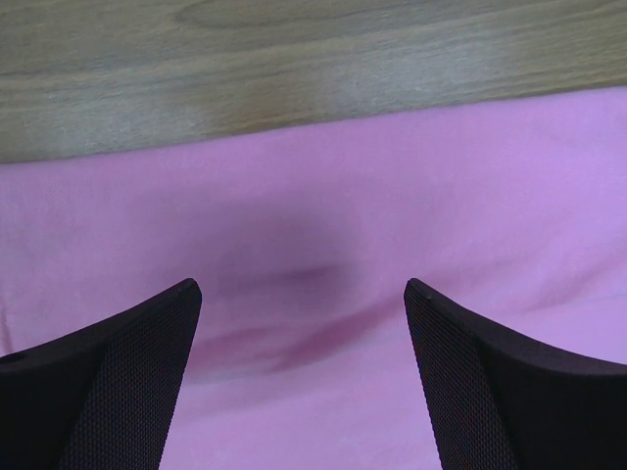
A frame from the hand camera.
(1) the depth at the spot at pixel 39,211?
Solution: About 15.3 centimeters.
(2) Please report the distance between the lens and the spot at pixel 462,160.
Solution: I'd say 17.5 centimeters.
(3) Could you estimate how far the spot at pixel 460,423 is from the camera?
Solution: 9.3 centimeters from the camera.
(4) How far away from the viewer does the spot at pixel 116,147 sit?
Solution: About 15.3 centimeters from the camera.
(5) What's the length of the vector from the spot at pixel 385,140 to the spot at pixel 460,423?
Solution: They're about 11.6 centimeters apart.
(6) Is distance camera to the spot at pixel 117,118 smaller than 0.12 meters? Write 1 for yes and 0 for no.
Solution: 0
